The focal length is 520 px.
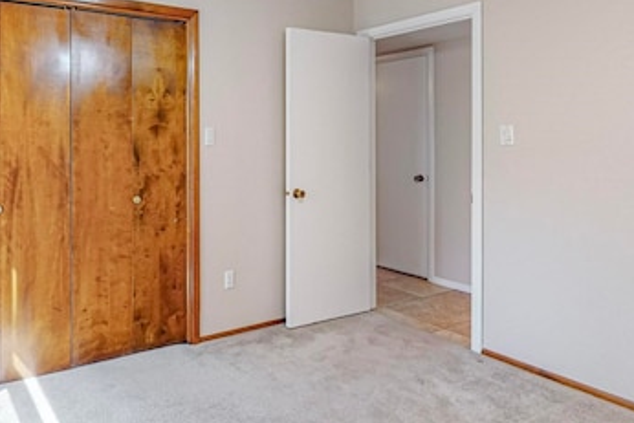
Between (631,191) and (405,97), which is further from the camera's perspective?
(405,97)

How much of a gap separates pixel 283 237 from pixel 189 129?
981 mm

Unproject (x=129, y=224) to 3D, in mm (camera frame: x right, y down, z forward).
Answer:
(-1069, 70, 2883)

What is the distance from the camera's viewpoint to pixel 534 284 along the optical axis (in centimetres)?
302

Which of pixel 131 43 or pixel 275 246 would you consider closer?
pixel 131 43

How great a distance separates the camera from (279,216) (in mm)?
3497

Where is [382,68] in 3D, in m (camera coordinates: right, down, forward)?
(0.61, -1.40, 5.07)

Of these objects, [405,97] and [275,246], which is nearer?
[275,246]

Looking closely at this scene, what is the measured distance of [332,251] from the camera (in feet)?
12.0

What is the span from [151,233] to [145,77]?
90cm

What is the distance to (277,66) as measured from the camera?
3358 millimetres

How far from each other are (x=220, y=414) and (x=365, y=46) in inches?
99.1

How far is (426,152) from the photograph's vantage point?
16.0 ft

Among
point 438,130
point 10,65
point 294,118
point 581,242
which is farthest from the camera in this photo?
point 438,130

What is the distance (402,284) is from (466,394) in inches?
80.0

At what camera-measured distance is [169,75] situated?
293 centimetres

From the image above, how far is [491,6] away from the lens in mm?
2985

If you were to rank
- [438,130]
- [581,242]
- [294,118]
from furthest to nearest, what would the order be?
[438,130]
[294,118]
[581,242]

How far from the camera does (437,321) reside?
383cm

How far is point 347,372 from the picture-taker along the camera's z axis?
2911 millimetres

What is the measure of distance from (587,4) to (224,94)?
1.96m

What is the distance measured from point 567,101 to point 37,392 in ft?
9.70

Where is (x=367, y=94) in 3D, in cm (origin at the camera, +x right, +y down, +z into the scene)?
(34, -84, 372)
